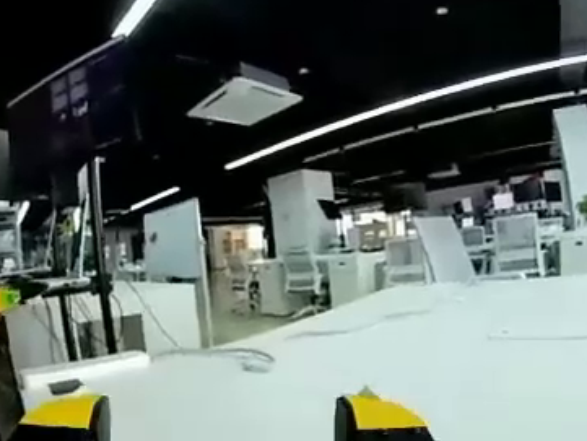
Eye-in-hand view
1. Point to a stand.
(98, 240)
